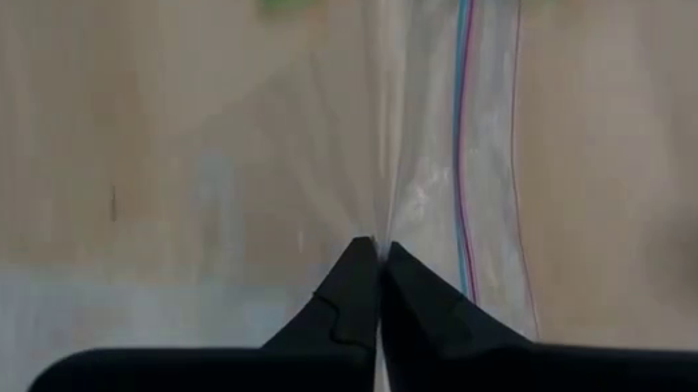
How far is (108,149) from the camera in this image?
7.30 inches

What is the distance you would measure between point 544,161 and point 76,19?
23.3 centimetres

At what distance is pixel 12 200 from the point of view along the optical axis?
0.581 ft

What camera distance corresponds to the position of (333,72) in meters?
0.21

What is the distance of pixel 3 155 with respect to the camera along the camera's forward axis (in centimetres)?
17.8

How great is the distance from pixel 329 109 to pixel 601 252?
15.4 centimetres

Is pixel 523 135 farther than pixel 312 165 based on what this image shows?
Yes

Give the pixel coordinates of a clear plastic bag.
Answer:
(443, 143)

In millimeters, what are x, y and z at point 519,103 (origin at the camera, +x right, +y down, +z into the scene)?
(87, -47, 222)

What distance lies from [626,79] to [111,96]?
0.26 metres

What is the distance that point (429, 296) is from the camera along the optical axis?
0.07 meters

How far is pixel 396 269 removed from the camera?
0.279 ft

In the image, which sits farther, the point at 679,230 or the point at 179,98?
the point at 679,230

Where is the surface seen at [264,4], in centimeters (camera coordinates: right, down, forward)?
(-4.1, -9.2, 20.3)

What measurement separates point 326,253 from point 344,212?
21mm

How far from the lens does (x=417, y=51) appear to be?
0.21m

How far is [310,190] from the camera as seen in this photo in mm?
199

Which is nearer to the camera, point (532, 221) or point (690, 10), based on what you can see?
point (532, 221)
